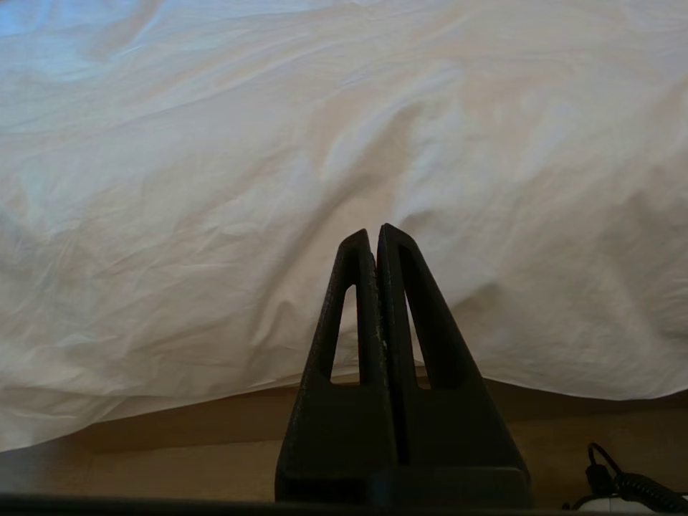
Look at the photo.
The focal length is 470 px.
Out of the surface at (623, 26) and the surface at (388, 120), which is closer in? The surface at (388, 120)
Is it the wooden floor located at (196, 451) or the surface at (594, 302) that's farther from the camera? The wooden floor located at (196, 451)
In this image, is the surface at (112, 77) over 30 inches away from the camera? No
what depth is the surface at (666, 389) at 17.2 inches
